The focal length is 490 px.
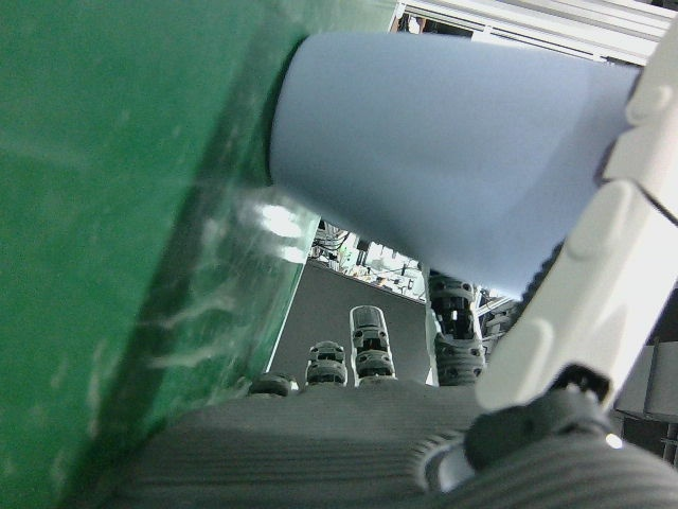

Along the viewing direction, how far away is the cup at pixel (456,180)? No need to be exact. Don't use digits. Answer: ten centimetres
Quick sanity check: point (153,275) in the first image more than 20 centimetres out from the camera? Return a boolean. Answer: false
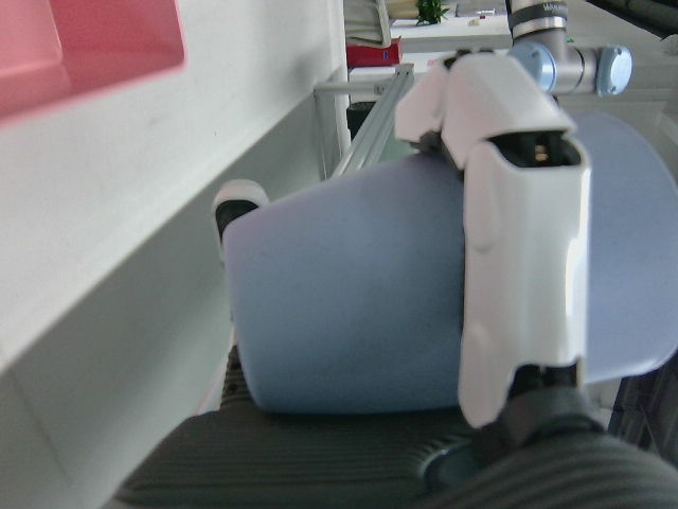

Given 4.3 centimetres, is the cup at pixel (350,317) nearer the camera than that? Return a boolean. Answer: false
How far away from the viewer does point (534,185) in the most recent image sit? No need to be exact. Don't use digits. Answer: eight centimetres
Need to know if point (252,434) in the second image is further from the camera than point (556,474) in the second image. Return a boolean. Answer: true
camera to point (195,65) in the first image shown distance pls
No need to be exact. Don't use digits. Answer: seven centimetres
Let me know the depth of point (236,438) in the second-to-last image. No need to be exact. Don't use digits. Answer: nine centimetres
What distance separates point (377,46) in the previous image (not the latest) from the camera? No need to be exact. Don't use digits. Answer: eleven centimetres
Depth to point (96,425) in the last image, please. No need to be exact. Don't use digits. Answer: forty-three centimetres
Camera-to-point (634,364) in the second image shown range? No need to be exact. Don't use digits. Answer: ten centimetres
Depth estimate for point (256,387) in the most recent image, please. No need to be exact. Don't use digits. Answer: ten centimetres
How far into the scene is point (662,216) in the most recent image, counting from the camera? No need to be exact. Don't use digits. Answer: ten centimetres
